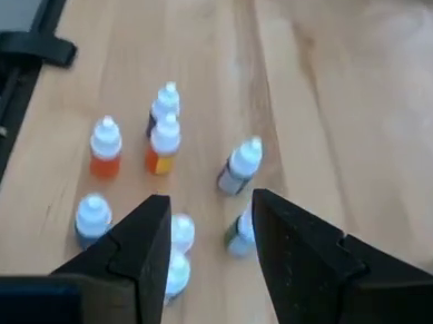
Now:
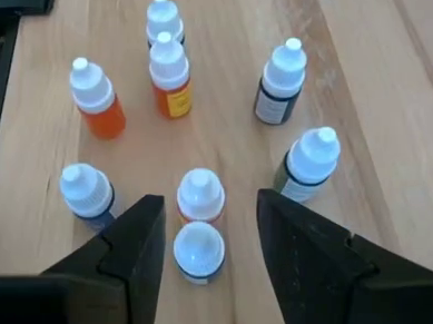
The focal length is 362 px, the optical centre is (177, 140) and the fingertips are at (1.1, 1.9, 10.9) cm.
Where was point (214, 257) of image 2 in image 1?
[182, 280]
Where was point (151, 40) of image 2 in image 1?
[155, 115]
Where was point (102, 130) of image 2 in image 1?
[103, 174]
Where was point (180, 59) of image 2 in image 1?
[176, 135]
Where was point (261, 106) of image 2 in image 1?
[223, 180]
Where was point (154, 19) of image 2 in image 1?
[161, 100]
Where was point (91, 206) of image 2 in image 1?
[97, 229]
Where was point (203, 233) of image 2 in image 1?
[178, 261]
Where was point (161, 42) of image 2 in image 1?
[168, 121]
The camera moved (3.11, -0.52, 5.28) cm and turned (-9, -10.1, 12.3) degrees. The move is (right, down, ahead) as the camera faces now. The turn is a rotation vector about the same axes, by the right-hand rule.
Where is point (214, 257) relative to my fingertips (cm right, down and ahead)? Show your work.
Match in image 1: (182, 280)
Lens distortion: small
Corrected for the turn = (182, 280) rotated by (9, 10.1, -12.3) degrees = (268, 210)
Shift in x = 268 - 214 = 54 px
Pixels from centre = 268 - 177 = 91 px
Depth = (focal length * move right - pixels from centre * move ahead) / shift = (362 * 3.11 - 91 * 5.28) / 54 = (1125.82 - 480.48) / 54 = 645.34 / 54 = 12.0 cm
Right of the camera = (x - centre x) * depth / focal length = (214 - 177) * 12.0 / 362 = 1.2 cm
Down from the camera = (y - centre y) * depth / focal length = (257 - 140) * 12.0 / 362 = 3.9 cm
Offset = (right, down, depth) - fingertips = (1.2, 3.9, 12.0) - (1.1, 1.9, 10.9) = (0.1, 2.0, 1.1) cm
Between the fingers? no
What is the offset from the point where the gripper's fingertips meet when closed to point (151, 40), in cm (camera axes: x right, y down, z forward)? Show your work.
Match in image 1: (155, 115)
Lens distortion: small
Corrected for the turn = (155, 115) rotated by (9, 10.1, -12.3) degrees = (208, 55)
Shift in x = 208 - 151 = 57 px
Pixels from centre = 208 - 177 = 31 px
Depth = (focal length * move right - pixels from centre * move ahead) / shift = (362 * 3.11 - 31 * 5.28) / 57 = (1125.82 - 163.68) / 57 = 962.14 / 57 = 16.9 cm
Right of the camera = (x - centre x) * depth / focal length = (151 - 177) * 16.9 / 362 = -1.2 cm
Down from the camera = (y - centre y) * depth / focal length = (40 - 140) * 16.9 / 362 = -4.7 cm
Offset = (right, down, depth) - fingertips = (-1.2, -4.7, 16.9) - (1.1, 1.9, 10.9) = (-2.3, -6.6, 6.0) cm
Between the fingers? no
